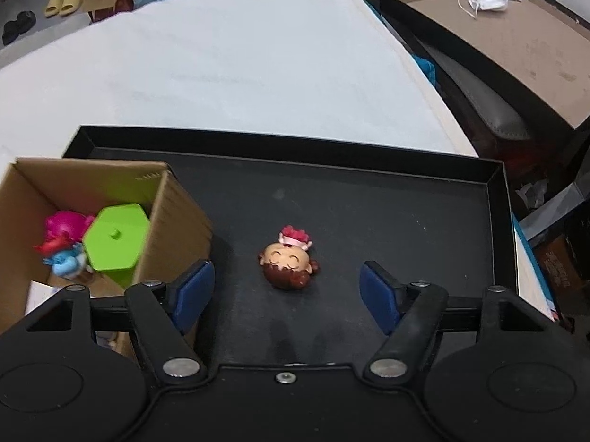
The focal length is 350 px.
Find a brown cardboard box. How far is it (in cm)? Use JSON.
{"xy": [38, 186], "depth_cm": 23.0}
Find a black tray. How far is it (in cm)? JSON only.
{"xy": [429, 216], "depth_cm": 26.1}
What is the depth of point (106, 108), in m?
0.36
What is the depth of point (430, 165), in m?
0.27
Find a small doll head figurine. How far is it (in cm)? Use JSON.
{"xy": [288, 265], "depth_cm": 22.4}
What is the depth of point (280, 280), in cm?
22.7
